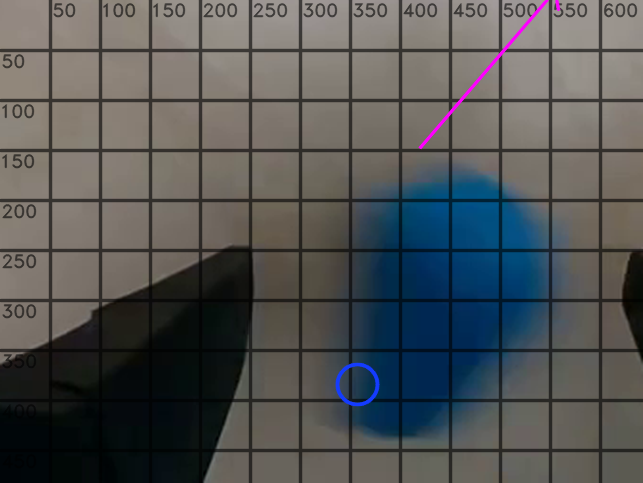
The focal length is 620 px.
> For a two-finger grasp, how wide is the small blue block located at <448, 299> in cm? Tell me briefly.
4.2 cm or so.
